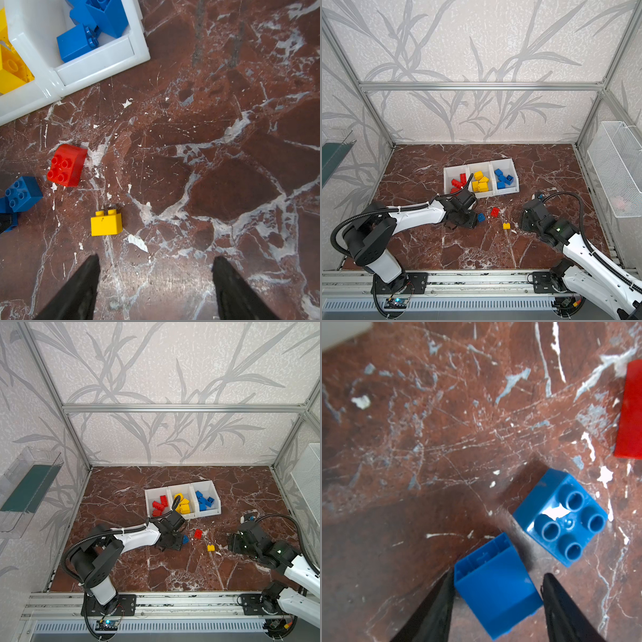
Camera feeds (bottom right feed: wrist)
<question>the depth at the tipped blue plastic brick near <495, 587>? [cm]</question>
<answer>8.6 centimeters</answer>
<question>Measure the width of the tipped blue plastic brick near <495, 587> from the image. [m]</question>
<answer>0.031 meters</answer>
